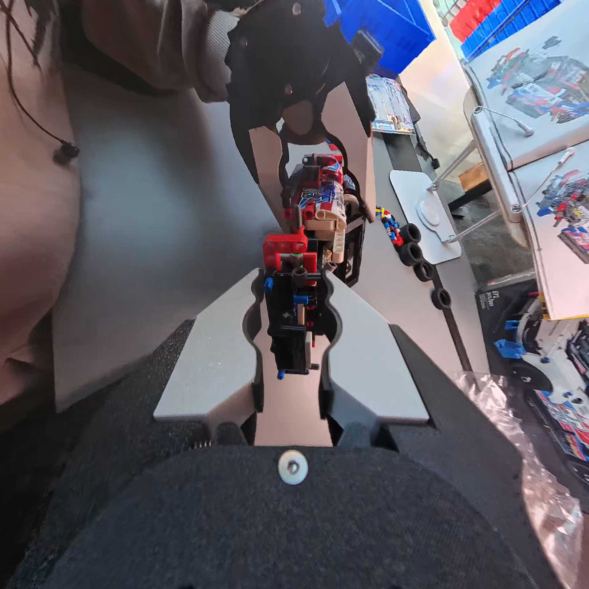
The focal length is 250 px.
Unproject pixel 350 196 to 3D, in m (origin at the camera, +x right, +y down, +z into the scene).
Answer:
(0.050, -0.087, 0.220)

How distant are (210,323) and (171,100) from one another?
391 millimetres

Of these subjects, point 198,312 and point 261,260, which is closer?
point 198,312

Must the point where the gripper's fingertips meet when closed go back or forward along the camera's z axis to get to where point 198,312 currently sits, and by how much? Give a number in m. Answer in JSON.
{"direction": "forward", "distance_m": 0.123}

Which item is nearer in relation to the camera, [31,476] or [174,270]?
[31,476]

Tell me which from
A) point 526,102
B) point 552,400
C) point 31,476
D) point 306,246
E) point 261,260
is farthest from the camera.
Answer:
point 552,400

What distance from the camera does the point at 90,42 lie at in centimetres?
28.0

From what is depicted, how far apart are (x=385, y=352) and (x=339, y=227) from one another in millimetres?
120

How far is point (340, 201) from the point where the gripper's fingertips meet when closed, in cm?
8.5

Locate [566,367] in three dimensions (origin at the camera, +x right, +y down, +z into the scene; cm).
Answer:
(45.9, 12.4, 41.7)

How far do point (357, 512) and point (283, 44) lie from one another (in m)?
0.246

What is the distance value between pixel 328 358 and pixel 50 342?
0.868 ft

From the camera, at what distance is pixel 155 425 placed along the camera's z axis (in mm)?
60

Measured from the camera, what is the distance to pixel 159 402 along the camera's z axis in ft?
0.215

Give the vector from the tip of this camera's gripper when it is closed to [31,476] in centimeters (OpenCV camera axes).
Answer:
(-18.5, 14.2, 2.1)

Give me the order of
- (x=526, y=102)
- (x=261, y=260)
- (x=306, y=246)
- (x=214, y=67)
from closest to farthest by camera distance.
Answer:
(x=306, y=246), (x=214, y=67), (x=261, y=260), (x=526, y=102)

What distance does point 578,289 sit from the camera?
369 mm

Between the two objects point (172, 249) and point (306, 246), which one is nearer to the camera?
point (306, 246)

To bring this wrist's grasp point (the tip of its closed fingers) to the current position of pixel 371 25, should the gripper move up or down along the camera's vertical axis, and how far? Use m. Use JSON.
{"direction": "up", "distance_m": 0.596}

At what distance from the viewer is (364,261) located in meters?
0.428

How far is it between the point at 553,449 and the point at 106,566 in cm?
63.0

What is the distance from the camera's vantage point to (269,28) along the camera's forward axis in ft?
0.549

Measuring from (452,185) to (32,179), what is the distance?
110.78 inches

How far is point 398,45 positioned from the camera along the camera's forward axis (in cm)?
62.3

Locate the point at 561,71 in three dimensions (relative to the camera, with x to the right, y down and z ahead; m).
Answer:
(0.397, -0.332, 0.368)

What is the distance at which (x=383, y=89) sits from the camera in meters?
0.586

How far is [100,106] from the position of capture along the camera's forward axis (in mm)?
288
